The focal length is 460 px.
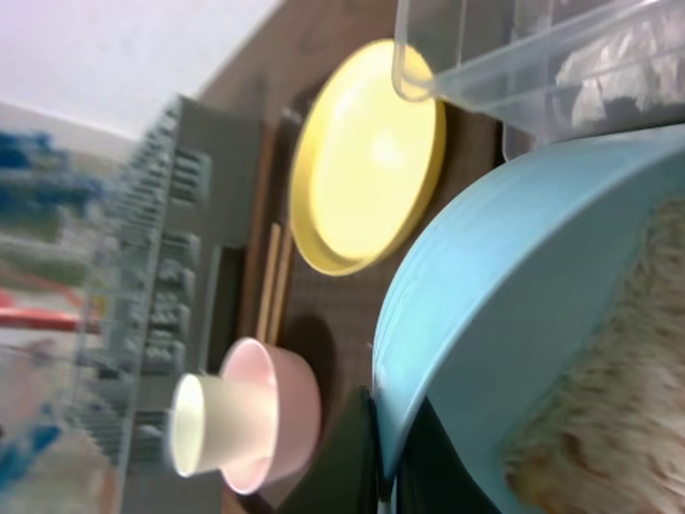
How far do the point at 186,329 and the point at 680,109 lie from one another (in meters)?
0.479

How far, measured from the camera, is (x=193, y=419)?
1.167 ft

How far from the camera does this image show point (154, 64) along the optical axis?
80.2cm

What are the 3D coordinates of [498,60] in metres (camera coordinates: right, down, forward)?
(0.053, -0.066, 0.152)

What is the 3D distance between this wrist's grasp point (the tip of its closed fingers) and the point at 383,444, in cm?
2.6

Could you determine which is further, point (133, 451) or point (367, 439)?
point (133, 451)

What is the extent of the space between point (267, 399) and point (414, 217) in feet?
0.640

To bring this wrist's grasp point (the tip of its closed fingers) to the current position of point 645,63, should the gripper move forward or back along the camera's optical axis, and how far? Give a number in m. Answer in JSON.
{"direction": "forward", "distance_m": 0.064}

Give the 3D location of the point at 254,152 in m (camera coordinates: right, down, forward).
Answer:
(-0.107, -0.129, 0.581)

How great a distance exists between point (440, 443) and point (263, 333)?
0.420m

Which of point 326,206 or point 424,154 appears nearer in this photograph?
point 424,154

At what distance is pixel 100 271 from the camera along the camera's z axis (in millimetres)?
896

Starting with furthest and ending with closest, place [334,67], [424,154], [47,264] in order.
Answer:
[47,264], [334,67], [424,154]

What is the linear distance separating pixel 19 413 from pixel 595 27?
115.0 centimetres

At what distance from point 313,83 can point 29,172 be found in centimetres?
80.2

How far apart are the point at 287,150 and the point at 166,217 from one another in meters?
0.152

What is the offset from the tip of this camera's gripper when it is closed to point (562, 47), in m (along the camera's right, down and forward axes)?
(0.063, -0.100, 0.046)

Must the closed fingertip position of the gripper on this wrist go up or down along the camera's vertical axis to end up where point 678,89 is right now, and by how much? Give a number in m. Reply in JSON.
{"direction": "up", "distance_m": 0.097}

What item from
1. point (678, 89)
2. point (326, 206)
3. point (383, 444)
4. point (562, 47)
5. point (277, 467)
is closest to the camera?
point (383, 444)

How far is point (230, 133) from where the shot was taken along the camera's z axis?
0.567m

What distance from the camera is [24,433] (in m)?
0.958

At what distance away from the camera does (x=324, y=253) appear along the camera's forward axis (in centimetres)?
38.8

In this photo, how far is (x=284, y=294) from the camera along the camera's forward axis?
45.3cm

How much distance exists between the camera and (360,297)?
352mm

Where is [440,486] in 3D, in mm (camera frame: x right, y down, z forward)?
(12, 28, 57)

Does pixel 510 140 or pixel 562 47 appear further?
pixel 510 140

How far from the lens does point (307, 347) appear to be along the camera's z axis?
406mm
